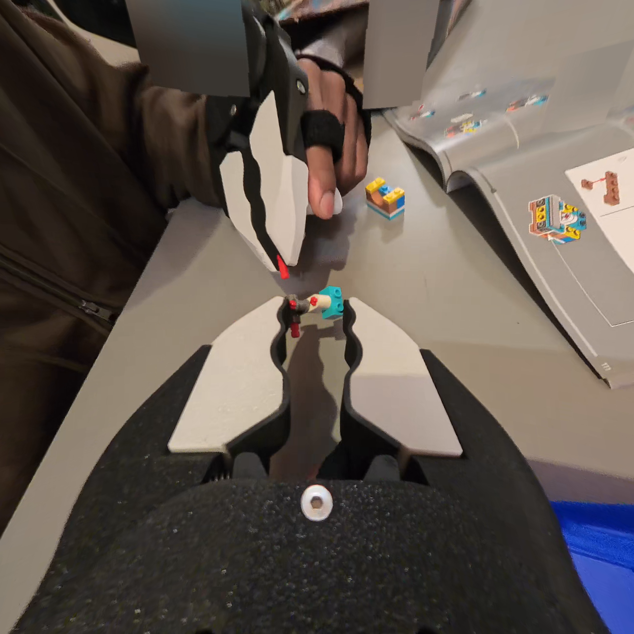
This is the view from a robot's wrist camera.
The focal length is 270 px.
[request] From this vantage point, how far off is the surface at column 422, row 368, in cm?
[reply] 8.7cm
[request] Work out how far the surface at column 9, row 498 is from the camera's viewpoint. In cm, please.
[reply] 19.1cm
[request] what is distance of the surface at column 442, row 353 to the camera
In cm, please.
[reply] 16.2cm
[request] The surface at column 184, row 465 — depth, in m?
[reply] 0.059m
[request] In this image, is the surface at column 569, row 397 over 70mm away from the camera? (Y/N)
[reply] Y
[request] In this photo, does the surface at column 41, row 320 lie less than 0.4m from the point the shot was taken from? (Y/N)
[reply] Y
